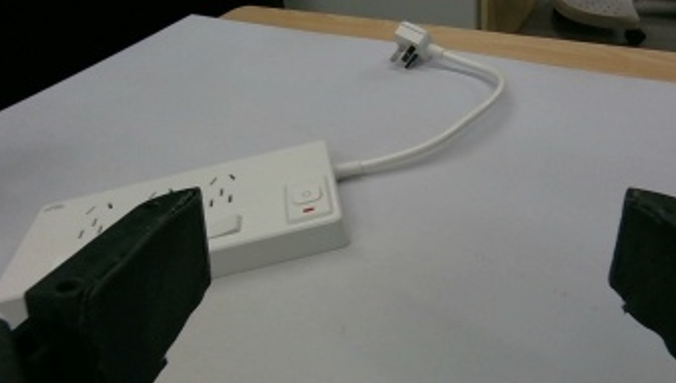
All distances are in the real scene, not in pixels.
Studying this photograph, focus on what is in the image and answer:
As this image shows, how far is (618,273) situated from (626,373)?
0.140 meters

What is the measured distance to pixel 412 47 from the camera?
413 mm

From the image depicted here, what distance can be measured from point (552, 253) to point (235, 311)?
0.184 metres

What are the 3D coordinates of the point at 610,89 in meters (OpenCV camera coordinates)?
(0.225, -0.084, 0.341)

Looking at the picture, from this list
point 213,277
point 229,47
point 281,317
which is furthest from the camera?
point 229,47

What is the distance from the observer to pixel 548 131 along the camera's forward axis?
0.319 metres

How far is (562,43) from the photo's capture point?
1.484 ft

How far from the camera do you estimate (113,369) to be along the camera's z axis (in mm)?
66

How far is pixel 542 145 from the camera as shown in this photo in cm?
30.8

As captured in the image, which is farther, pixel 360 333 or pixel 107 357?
pixel 360 333

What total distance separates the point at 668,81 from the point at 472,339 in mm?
318

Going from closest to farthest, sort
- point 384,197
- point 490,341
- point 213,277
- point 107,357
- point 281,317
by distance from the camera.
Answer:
1. point 107,357
2. point 490,341
3. point 281,317
4. point 213,277
5. point 384,197

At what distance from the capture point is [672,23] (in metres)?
1.563

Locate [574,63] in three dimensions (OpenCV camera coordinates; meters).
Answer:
(0.234, -0.127, 0.410)

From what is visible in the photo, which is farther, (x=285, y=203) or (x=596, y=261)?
(x=285, y=203)

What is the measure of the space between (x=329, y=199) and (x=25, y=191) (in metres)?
0.293

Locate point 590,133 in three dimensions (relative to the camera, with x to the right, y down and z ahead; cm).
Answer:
(18.6, -4.3, 30.7)

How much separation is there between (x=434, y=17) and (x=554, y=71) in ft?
4.160

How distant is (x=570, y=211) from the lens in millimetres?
259

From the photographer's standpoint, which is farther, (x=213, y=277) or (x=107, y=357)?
(x=213, y=277)

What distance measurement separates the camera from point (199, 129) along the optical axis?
16.49 inches

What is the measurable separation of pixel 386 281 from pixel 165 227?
7.40 inches

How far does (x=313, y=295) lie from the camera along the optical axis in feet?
0.835
